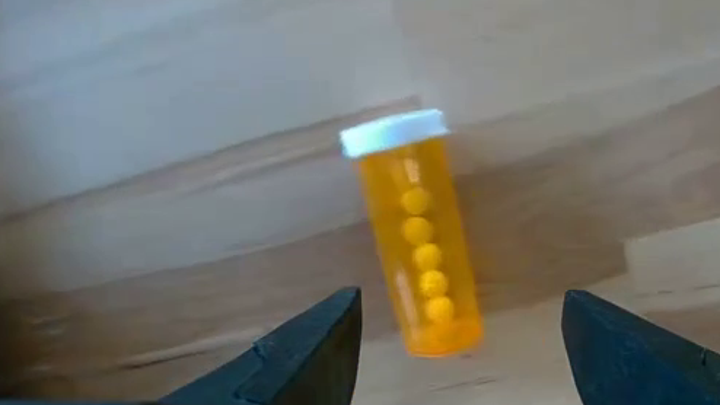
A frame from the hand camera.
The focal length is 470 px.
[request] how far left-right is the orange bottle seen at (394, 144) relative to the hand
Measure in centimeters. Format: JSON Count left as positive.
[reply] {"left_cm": 1.9}
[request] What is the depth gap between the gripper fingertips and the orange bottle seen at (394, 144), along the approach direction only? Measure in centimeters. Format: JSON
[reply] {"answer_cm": 2.2}
